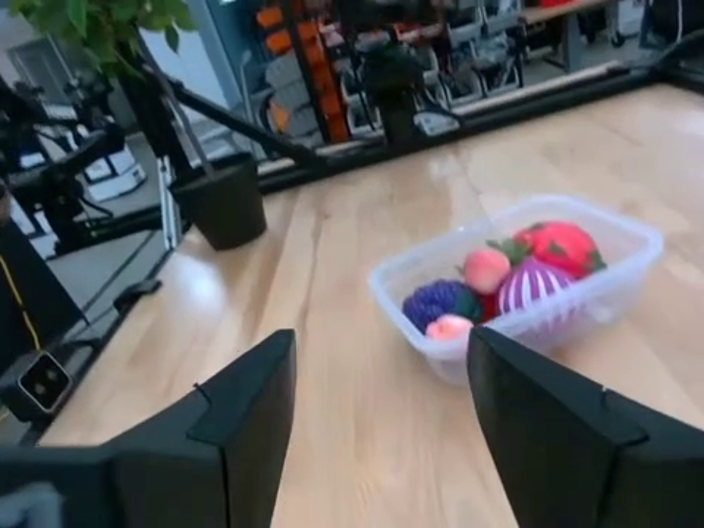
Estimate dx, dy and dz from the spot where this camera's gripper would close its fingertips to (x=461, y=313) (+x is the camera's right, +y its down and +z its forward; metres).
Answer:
(0.062, 0.012, 0.193)

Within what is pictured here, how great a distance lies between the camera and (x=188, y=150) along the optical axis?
74.5 centimetres

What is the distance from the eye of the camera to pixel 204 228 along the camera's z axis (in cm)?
59.9

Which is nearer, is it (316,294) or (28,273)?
(316,294)

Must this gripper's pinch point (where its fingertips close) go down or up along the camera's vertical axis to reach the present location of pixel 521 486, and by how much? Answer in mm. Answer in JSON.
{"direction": "down", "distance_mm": 19}

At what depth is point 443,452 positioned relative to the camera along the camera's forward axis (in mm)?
267

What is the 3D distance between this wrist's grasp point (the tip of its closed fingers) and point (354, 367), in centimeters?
24.8

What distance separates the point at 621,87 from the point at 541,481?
74.3 centimetres

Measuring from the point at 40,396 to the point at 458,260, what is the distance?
1.219 feet

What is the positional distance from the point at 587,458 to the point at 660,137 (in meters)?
0.574

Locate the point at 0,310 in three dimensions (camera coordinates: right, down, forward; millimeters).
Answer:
(-1682, 221, 2184)

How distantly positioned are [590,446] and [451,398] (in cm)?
24.5

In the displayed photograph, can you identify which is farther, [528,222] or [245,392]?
[528,222]

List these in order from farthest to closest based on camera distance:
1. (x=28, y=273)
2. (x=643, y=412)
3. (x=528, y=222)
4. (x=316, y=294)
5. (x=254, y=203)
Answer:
1. (x=28, y=273)
2. (x=254, y=203)
3. (x=316, y=294)
4. (x=528, y=222)
5. (x=643, y=412)

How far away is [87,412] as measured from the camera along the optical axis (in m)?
0.396

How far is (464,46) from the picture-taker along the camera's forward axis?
207.0 centimetres

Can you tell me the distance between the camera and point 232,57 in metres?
3.567

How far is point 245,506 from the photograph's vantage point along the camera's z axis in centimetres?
6.8

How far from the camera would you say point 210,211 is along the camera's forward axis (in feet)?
1.891

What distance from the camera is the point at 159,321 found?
0.504m

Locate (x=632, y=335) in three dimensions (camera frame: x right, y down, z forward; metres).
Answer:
(0.175, 0.045, 0.301)

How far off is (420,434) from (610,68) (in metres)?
0.695

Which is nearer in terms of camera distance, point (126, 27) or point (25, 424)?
point (25, 424)

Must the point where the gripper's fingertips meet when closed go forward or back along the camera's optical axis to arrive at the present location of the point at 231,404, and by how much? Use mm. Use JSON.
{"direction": "back", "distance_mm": 41}

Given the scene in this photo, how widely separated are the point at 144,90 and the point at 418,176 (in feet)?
1.330

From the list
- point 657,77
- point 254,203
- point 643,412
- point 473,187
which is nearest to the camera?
point 643,412

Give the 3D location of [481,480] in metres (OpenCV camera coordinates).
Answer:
(0.067, 0.112, 0.247)
